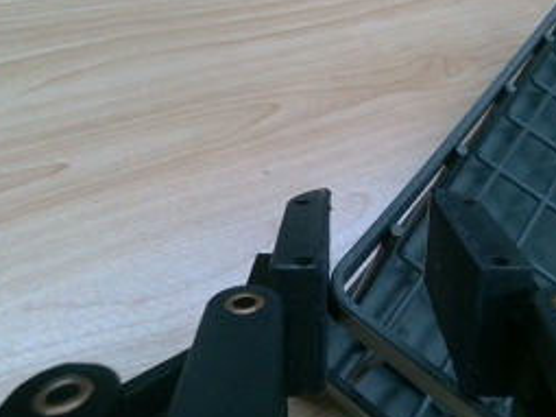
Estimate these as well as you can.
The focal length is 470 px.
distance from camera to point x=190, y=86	0.24 meters
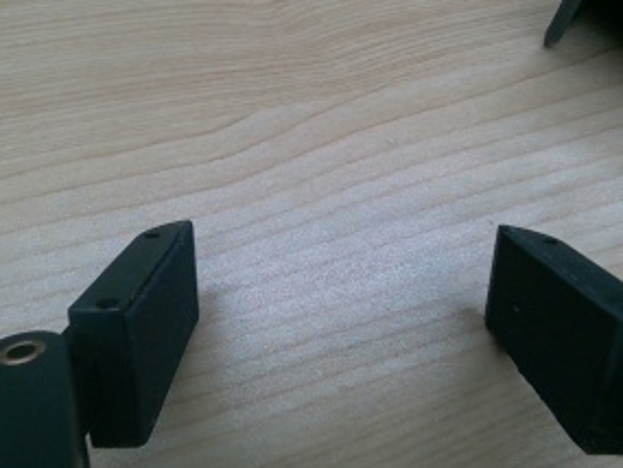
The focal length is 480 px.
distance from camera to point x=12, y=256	0.11 meters
